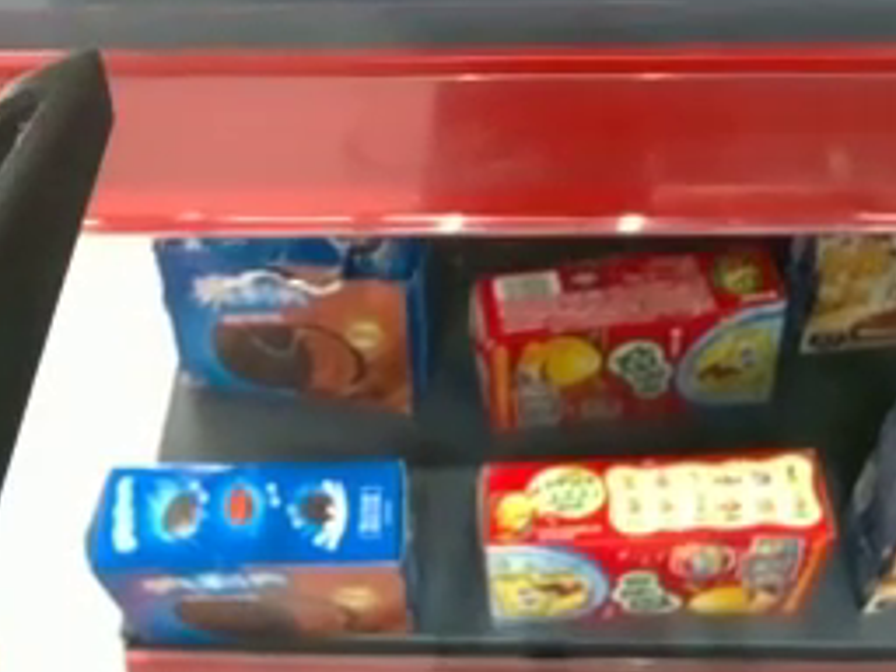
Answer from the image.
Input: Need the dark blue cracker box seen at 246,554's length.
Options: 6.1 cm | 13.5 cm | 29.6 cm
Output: 13.5 cm
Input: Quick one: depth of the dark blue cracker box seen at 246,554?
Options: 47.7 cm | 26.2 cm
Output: 47.7 cm
